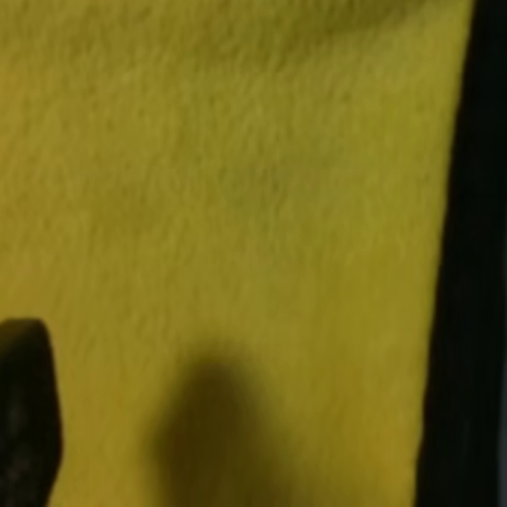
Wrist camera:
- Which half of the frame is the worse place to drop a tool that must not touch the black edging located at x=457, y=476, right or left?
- Right.
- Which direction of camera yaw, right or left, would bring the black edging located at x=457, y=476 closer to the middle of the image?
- Right.
